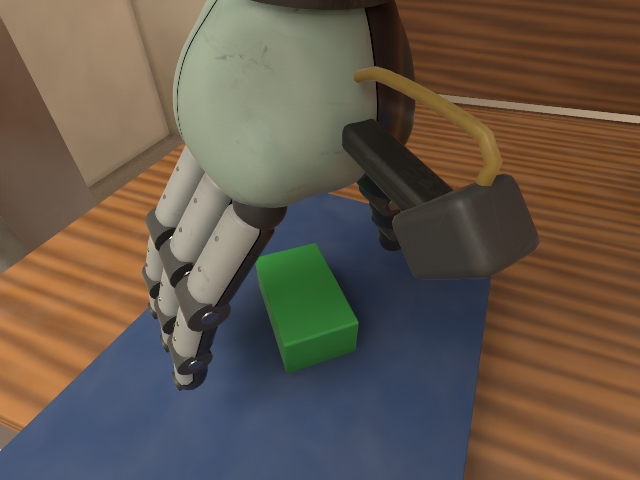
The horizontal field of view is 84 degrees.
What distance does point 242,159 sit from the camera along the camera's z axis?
0.341 feet

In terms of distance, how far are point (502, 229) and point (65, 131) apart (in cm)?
227.5

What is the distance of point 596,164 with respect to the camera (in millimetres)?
540

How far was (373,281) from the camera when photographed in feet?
0.967

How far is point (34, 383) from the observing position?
28.1cm

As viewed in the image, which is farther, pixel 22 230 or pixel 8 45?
pixel 22 230

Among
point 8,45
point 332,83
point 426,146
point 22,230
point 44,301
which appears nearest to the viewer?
point 332,83

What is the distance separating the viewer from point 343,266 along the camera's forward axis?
1.010 feet

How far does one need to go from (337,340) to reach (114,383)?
5.78 inches

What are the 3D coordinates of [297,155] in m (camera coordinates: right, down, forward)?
(-0.007, -0.025, 0.105)

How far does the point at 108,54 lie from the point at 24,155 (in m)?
1.485

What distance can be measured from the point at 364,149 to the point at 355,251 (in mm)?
230

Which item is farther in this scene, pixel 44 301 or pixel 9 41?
pixel 9 41

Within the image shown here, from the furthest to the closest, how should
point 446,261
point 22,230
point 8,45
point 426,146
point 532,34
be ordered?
point 22,230 > point 8,45 > point 532,34 > point 426,146 > point 446,261

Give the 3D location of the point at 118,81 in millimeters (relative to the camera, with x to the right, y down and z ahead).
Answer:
(-1166, -917, 2050)

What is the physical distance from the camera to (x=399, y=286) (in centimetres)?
29.1

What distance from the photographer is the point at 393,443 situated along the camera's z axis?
20.2 cm

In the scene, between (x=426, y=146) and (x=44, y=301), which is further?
(x=426, y=146)

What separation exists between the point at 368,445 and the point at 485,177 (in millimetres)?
185

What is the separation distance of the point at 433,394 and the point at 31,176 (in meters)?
1.013

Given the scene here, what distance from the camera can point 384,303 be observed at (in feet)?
0.910

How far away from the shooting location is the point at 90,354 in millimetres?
300

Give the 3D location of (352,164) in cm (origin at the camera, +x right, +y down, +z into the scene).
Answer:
(1.0, -2.4, 11.3)
